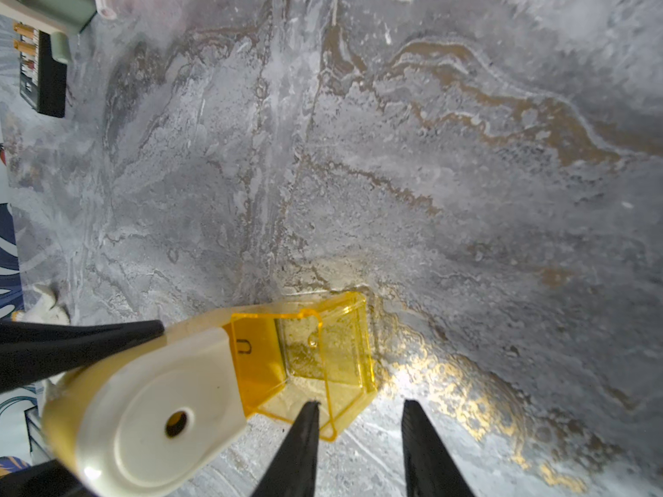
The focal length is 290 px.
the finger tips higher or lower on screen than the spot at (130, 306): lower
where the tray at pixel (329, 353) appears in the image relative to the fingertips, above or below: above
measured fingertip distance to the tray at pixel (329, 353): 41mm
